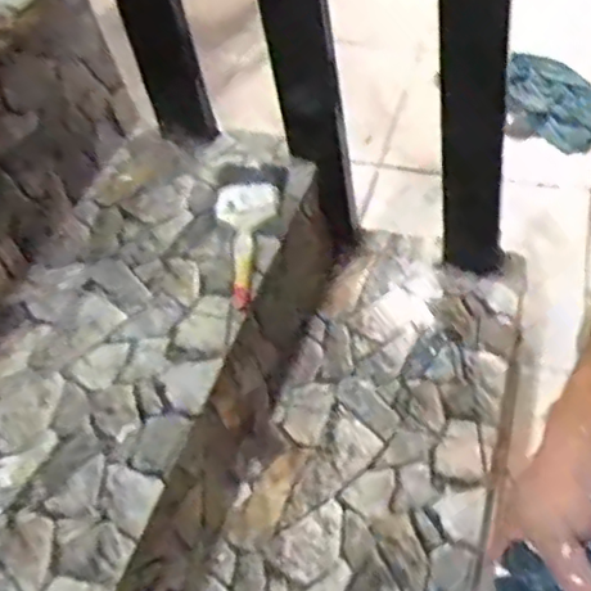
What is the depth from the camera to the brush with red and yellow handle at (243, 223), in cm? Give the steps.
Opposite edges: (270, 183), (236, 308)
Actual size across the line of sight ≈ 14.7 cm
Size in the image = √((270 - 236)² + (308 - 183)²) = 130 px
Focal length ≈ 770 px
Depth = focal length · actual size / size in the image = 770 · 14.7 / 130 = 87.1 cm
